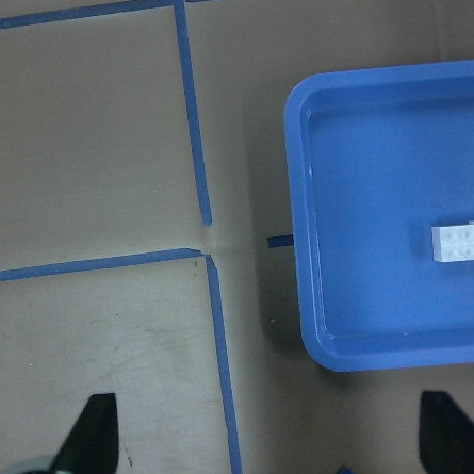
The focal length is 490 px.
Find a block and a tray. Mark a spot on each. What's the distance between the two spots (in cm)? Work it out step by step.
Block: pixel (454, 240), depth ~ 44.4 cm
Tray: pixel (398, 151), depth ~ 46.3 cm
Difference across the image ~ 9.3 cm
Depth difference = 46.3 - 44.4 = 1.9 cm
Straight-line distance = sqrt(difference across the image**2 + depth difference**2) = sqrt(9.3**2 + 1.9**2) = 9.5 cm
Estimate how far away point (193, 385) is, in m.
0.474
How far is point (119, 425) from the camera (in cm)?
47.6
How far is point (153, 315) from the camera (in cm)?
47.3
